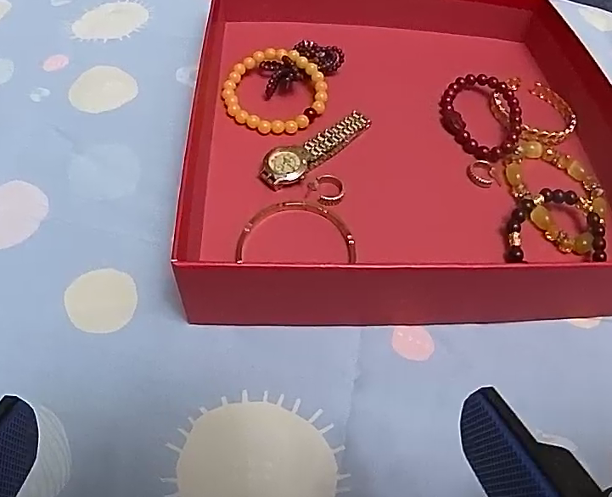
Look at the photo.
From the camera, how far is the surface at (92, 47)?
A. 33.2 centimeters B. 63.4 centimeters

A. 33.2 centimeters

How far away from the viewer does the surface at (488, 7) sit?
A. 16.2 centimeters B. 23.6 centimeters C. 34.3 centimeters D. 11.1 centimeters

C. 34.3 centimeters

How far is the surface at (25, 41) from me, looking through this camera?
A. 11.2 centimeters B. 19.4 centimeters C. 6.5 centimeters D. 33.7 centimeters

D. 33.7 centimeters

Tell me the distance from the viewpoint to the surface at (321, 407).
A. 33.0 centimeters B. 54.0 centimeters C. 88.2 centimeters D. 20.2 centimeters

D. 20.2 centimeters

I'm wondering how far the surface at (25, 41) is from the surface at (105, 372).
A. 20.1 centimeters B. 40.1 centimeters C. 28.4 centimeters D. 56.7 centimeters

C. 28.4 centimeters

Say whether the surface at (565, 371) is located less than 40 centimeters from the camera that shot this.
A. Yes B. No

A. Yes

